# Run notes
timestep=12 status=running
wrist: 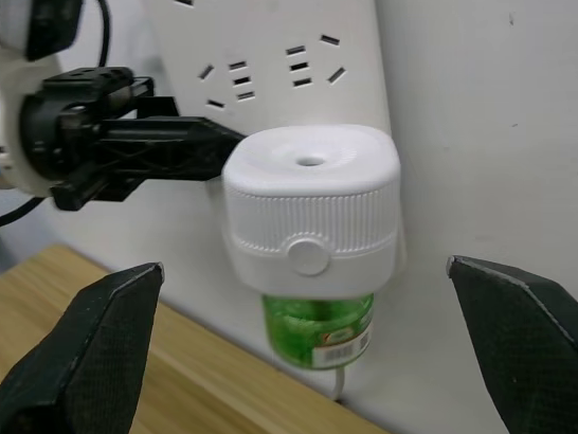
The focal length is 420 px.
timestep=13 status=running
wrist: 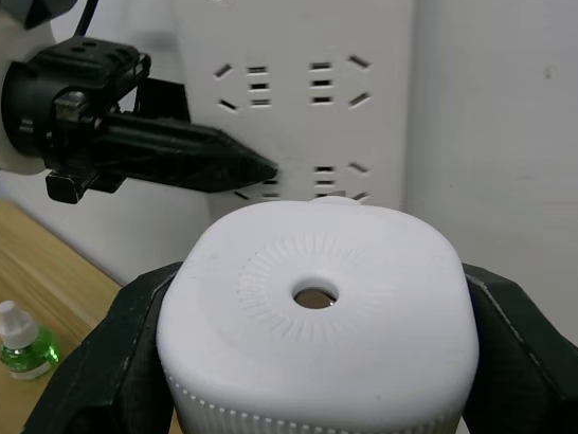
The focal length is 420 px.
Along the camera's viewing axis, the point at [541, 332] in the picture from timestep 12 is seven centimetres out.
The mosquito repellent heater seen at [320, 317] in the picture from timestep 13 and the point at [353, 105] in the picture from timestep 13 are eleven centimetres apart.
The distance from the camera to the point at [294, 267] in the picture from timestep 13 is eight centimetres.
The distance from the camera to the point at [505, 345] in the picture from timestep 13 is seven centimetres.
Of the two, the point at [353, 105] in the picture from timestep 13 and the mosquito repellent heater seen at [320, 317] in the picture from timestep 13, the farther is the point at [353, 105] in the picture from timestep 13.
